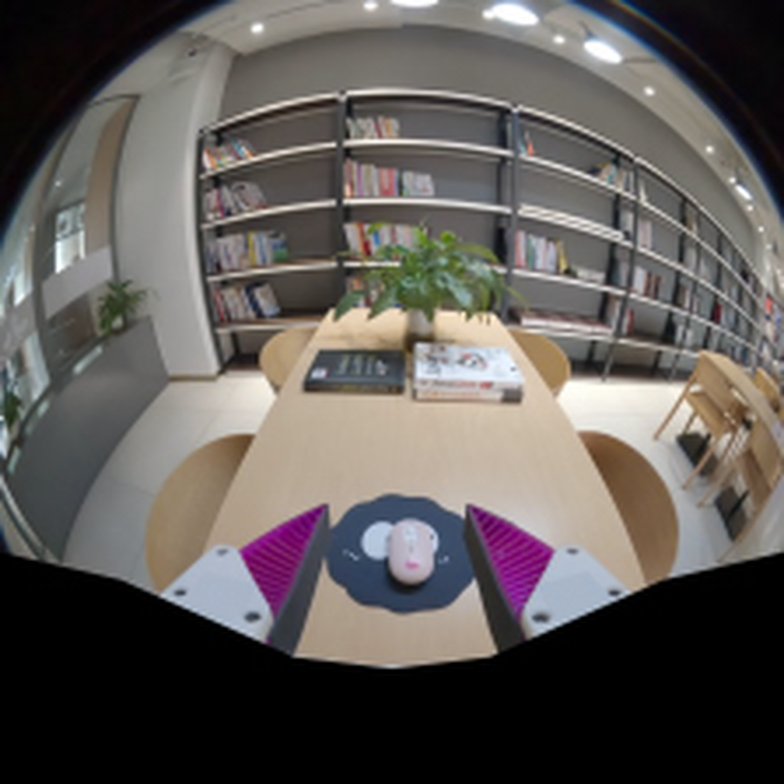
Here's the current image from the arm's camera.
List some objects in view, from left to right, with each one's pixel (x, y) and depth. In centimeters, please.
- wooden chair: [183, 512]; 50.4 cm
- wooden chair: [278, 358]; 106.4 cm
- black mouse pad: [355, 558]; 38.5 cm
- black book: [362, 372]; 76.9 cm
- pink computer mouse: [411, 544]; 37.7 cm
- white book: [435, 365]; 75.6 cm
- green potted plant: [446, 271]; 70.0 cm
- small wooden table: [523, 463]; 54.5 cm
- wooden chair: [551, 362]; 102.9 cm

